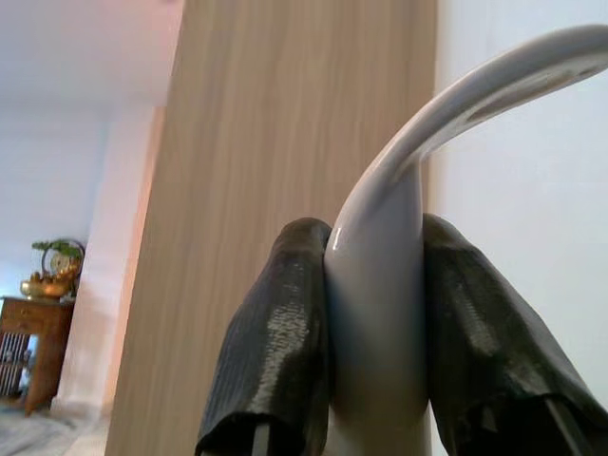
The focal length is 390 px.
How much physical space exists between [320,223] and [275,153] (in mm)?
528

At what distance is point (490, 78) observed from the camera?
61mm

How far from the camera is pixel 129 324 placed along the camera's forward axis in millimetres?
570

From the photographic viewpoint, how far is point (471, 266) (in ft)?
0.206

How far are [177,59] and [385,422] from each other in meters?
0.693

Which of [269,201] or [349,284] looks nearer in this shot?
[349,284]

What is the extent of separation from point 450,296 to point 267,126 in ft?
1.884

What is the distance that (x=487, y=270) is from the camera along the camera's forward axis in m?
0.062

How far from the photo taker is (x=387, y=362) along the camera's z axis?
6.8 cm

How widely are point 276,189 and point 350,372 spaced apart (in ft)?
1.729

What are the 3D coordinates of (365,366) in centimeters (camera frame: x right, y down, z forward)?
(1.1, 2.6, 6.9)

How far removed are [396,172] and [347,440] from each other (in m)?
0.050

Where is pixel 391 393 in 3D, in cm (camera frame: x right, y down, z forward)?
(1.6, 3.1, 6.9)

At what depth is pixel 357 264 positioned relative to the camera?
0.222 ft

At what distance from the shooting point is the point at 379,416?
70mm

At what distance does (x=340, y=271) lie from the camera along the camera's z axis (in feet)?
0.225

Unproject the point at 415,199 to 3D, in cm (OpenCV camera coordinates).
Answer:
(2.0, -0.4, 6.8)

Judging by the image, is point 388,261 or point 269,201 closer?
point 388,261

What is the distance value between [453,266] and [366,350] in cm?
2.1

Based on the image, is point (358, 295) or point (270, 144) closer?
point (358, 295)

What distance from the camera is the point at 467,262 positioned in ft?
0.208
